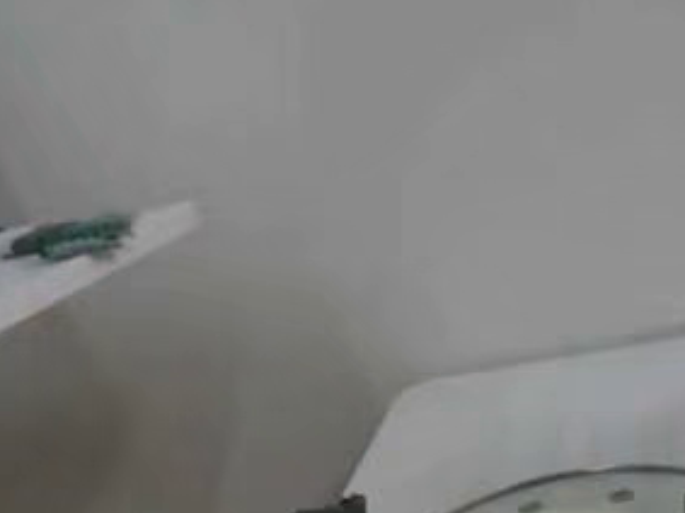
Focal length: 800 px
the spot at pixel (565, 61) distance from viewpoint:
60.4 centimetres.
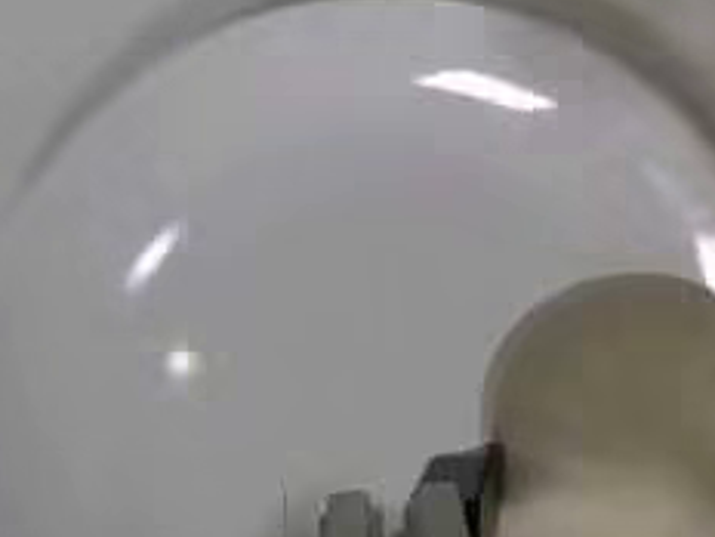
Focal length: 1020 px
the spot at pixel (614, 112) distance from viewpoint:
38.4 centimetres.
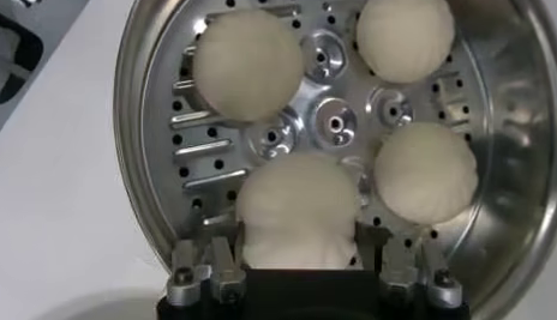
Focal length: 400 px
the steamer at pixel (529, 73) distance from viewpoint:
29.2 centimetres.
